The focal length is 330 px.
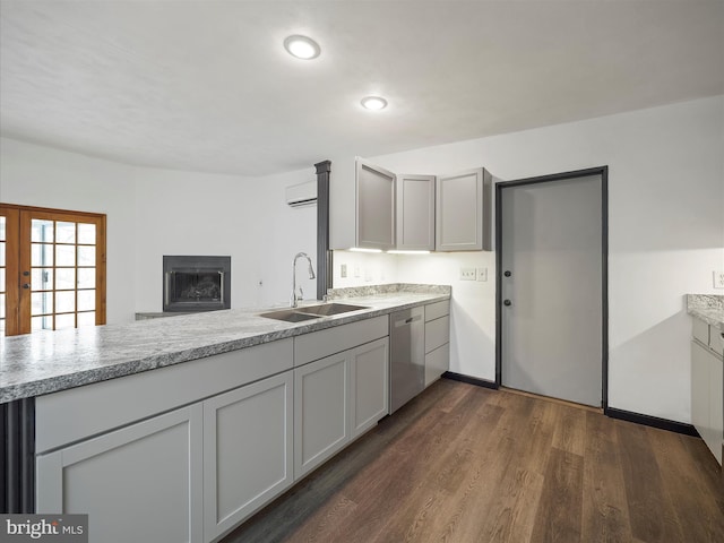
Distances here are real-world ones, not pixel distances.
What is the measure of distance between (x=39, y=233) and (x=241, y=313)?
3066mm

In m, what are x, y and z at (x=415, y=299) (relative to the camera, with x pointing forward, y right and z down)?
(2.99, 0.48, 0.25)

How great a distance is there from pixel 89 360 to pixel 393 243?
2.38m

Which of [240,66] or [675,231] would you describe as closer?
[240,66]

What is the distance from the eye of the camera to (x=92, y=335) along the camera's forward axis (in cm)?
143

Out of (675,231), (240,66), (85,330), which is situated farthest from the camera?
(675,231)

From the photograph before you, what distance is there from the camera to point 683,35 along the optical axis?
173cm

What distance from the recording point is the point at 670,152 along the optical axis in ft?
8.00

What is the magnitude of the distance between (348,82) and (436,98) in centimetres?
66

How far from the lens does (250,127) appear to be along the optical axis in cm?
297

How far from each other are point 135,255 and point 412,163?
11.8 ft

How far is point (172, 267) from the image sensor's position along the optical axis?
4.41 meters

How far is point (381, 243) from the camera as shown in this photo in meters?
2.95

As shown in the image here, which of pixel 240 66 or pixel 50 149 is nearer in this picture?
pixel 240 66

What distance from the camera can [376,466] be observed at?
6.59 feet

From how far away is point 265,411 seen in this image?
4.94 ft

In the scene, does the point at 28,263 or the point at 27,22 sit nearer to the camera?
the point at 27,22

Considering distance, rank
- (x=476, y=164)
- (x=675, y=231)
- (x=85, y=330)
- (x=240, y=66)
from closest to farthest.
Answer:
(x=85, y=330) < (x=240, y=66) < (x=675, y=231) < (x=476, y=164)

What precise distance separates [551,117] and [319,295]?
252 centimetres

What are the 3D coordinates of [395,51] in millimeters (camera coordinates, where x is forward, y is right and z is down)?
(1870, 186, -1229)

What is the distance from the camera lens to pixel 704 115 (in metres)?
2.35

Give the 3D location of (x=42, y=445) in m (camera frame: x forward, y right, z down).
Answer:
(0.91, -0.87, 0.47)

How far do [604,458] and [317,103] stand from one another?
3.06 metres
